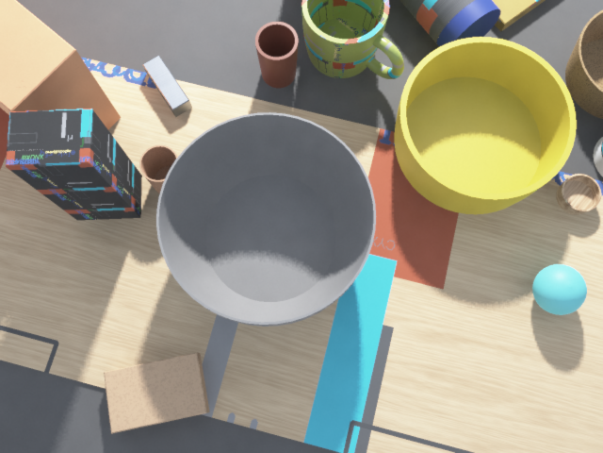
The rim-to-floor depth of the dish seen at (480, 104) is 5.3 centimetres.
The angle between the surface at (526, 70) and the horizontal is 88 deg.
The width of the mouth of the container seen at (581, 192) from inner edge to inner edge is 3.0 centimetres.
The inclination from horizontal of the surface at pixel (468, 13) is 16 deg.
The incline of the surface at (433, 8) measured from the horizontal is 55 deg.
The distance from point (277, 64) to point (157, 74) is 11.0 centimetres.
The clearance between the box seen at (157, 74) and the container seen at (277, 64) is 6.8 centimetres.
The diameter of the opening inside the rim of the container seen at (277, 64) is 3.0 centimetres.
